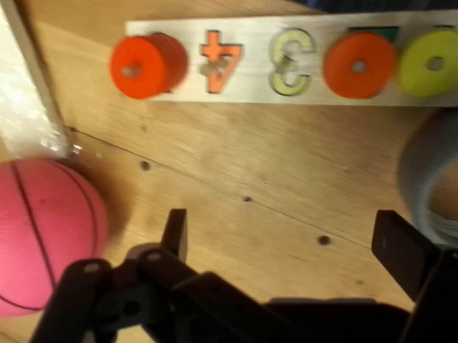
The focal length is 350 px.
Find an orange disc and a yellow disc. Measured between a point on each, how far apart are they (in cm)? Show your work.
Orange disc: pixel (361, 56), depth ≈ 19.0 cm
Yellow disc: pixel (435, 65), depth ≈ 19.3 cm
Gap across the image ≈ 4.2 cm
Depth gap = 19.3 - 19.0 = 0.3 cm
Total distance = √(gap across the image² + depth gap²) = √(4.2² + 0.3²) = 4.2 cm
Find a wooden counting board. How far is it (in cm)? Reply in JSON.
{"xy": [391, 58], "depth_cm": 18.7}
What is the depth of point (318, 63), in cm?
21.6
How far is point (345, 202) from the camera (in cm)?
26.2
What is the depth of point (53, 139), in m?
0.284
